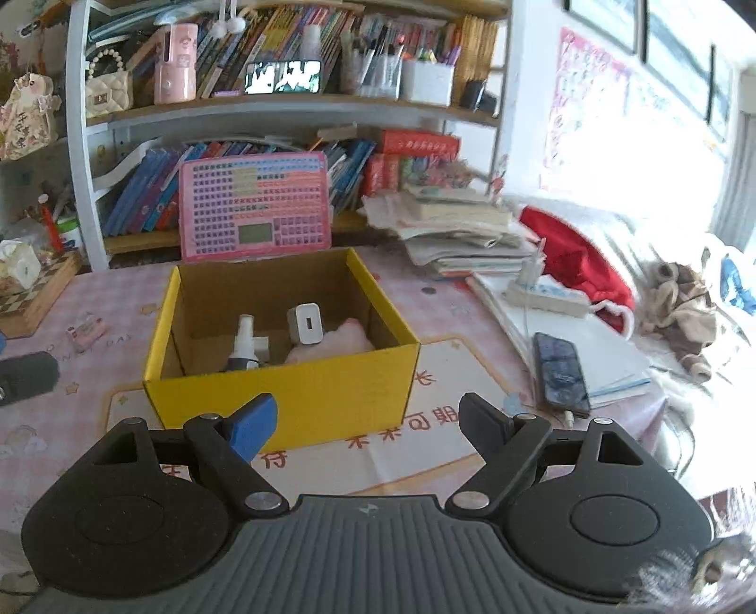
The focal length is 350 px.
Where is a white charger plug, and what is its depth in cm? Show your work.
Position in the image: (306, 324)
Opposite edges: (302, 304), (308, 345)
Size in pixels = √((308 − 302)² + (345 − 304)²) = 41 px
True size ≈ 4.5 cm
Distance from the camera = focal length × true size / size in pixels = 350 × 4.5 / 41 = 38.4 cm
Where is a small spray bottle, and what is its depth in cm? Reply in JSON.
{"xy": [244, 343], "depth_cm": 35.4}
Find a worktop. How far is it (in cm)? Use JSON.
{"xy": [449, 449], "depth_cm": 35.1}
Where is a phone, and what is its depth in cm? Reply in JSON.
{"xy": [560, 373], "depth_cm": 43.0}
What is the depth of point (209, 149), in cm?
64.8
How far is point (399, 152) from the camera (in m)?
0.800
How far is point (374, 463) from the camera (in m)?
0.332
